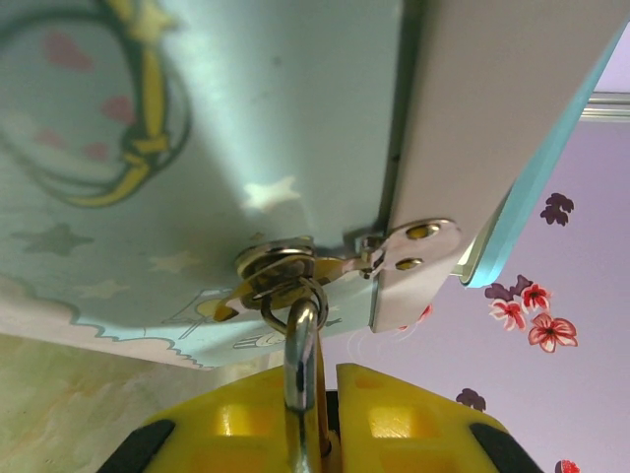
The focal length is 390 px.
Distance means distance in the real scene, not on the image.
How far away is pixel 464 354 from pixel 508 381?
72mm

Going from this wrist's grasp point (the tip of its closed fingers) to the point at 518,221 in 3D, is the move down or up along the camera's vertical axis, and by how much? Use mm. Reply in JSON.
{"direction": "up", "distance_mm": 38}

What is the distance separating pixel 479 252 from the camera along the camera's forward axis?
24.1cm

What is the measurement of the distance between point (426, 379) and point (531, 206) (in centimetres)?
44.7

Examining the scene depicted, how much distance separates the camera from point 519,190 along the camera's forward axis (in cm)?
19.5

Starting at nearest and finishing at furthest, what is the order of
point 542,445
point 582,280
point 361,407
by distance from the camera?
point 361,407
point 542,445
point 582,280

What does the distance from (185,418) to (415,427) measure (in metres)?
0.039

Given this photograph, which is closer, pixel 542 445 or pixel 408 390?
pixel 408 390

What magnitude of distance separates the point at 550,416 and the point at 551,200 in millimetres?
333

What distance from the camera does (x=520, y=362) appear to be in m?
0.576

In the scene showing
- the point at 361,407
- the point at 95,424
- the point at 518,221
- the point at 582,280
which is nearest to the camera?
the point at 361,407

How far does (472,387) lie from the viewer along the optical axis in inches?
22.60

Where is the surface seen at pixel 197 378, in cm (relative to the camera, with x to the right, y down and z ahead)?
(-7.2, 8.8, 23.6)

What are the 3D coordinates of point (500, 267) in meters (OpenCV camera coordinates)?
(0.121, 0.020, 0.250)

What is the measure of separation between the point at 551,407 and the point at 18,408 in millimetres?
648

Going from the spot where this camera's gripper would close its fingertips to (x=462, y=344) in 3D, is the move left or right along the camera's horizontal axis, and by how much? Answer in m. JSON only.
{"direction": "right", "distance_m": 0.225}

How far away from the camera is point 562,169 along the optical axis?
64.4 cm

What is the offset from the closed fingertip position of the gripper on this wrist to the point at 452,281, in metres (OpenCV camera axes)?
(0.219, 0.043, 0.525)

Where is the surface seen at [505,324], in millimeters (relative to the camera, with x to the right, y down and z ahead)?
(294, 136, 593)

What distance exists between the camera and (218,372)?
270mm

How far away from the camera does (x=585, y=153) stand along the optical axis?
64.6 centimetres

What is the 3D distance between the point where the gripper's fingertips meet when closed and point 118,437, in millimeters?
123

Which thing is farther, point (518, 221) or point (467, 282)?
point (467, 282)

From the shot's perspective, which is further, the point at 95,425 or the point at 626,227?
the point at 626,227

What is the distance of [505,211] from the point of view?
0.208 meters

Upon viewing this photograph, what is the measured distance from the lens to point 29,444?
0.394 ft

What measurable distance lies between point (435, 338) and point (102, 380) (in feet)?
1.749
